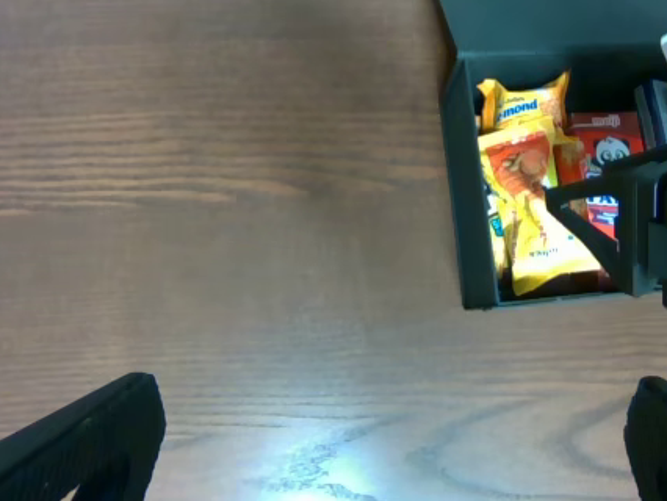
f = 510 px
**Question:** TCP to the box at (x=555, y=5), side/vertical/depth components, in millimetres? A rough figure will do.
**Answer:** right: 134 millimetres, then up: 50 millimetres, then forward: 378 millimetres

